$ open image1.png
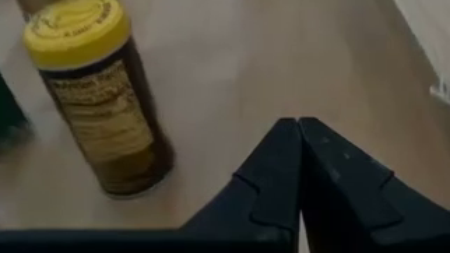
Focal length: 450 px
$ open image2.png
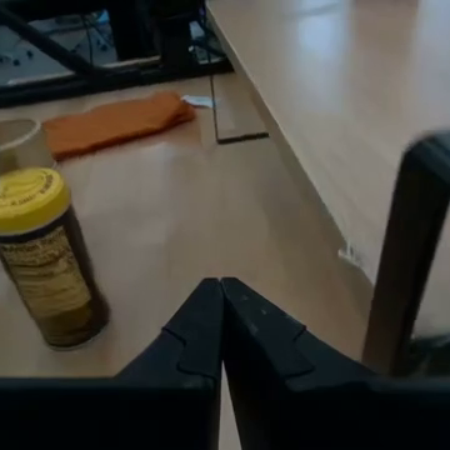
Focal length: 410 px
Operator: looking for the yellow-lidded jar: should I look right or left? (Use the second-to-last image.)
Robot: left
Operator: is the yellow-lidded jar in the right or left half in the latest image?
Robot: left
